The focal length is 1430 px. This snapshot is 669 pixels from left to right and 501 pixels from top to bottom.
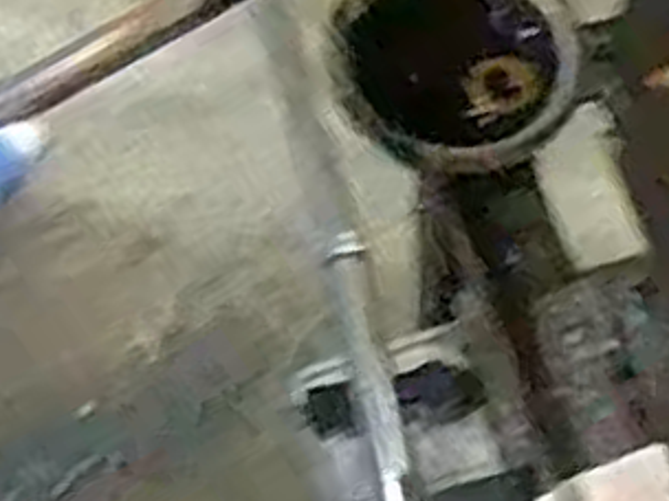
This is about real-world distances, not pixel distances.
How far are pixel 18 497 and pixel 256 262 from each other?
13.47 inches

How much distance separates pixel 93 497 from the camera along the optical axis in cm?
146.3

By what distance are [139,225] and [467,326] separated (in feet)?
2.85

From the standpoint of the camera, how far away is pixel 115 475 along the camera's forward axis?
1.47m

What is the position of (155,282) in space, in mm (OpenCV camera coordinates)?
(-192, 35, 1561)

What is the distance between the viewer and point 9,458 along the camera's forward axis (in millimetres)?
1490

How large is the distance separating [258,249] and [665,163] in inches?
34.72

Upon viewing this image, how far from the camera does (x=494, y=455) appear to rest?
73.6 centimetres

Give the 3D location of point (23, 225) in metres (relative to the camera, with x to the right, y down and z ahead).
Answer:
(-0.334, -0.027, 1.580)

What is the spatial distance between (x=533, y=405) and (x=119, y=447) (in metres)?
0.83

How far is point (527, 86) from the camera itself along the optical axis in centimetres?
75.8

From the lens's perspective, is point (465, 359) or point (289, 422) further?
point (289, 422)

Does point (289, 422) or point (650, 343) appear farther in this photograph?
point (289, 422)

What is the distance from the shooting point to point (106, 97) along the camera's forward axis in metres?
1.59

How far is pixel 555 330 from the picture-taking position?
733 millimetres

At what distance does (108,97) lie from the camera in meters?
1.59

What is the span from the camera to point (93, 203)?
157.6cm

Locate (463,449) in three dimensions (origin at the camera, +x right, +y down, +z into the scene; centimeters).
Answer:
(6.8, 10.5, 74.4)

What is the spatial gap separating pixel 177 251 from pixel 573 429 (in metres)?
0.90

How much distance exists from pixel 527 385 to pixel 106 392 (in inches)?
33.65

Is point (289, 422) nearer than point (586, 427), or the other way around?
point (586, 427)
